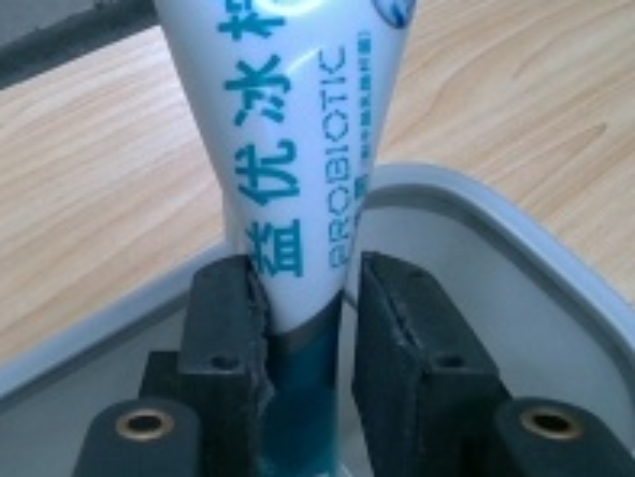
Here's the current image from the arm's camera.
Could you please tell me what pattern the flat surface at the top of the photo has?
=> Light wood grain
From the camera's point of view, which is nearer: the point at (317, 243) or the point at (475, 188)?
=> point at (317, 243)
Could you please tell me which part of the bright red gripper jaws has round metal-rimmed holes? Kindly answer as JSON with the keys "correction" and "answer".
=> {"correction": "The gripper jaws are black, not bright red.", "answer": "The round metal-rimmed holes are in the lower parts of the jaws, near the bottom of the photo."}
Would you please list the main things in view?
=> A tube, gripper jaws, a grey tray and a wood-look surface
